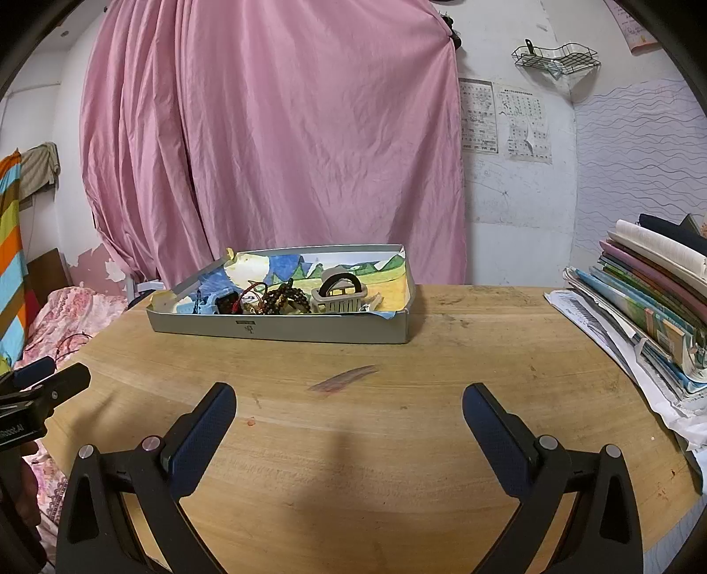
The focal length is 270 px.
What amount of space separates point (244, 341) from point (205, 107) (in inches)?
36.53

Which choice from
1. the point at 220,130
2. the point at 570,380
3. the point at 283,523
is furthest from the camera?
the point at 220,130

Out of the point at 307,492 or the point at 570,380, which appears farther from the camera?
the point at 570,380

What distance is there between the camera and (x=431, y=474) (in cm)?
13.8

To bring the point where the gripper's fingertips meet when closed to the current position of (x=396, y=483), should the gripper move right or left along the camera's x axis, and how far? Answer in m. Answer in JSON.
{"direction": "right", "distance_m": 0.027}

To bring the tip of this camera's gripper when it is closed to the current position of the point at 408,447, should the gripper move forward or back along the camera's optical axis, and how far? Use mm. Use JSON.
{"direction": "forward", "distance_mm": 30}

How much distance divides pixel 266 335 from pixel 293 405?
101mm

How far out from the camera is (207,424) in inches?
3.04

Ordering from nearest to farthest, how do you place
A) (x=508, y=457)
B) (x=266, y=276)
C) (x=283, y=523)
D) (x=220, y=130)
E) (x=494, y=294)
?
(x=508, y=457), (x=283, y=523), (x=494, y=294), (x=266, y=276), (x=220, y=130)

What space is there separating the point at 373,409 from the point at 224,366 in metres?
0.154

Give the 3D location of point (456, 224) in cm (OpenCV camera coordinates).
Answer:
(33.7, -26.4, 78.4)

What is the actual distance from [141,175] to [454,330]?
3.648ft

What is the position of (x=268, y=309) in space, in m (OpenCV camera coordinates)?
(-0.093, 0.002, 0.305)

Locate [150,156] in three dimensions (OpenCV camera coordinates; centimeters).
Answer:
(-73.1, -56.0, 68.2)

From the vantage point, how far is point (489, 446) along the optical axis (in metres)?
0.077

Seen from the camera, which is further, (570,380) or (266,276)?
(266,276)

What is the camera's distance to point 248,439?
0.563 ft

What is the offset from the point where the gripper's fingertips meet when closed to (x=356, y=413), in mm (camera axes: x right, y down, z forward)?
(4, 42, 62)

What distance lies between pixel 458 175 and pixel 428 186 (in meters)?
0.103

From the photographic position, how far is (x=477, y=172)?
770 mm

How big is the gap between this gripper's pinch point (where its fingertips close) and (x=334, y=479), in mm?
71

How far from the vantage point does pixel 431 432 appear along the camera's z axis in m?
0.168

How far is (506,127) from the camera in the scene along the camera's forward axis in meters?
0.665

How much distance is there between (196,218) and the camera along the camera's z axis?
82.0 cm

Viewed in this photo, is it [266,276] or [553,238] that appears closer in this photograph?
[266,276]

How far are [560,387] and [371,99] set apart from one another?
86.1 cm

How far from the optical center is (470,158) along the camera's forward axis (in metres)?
0.754
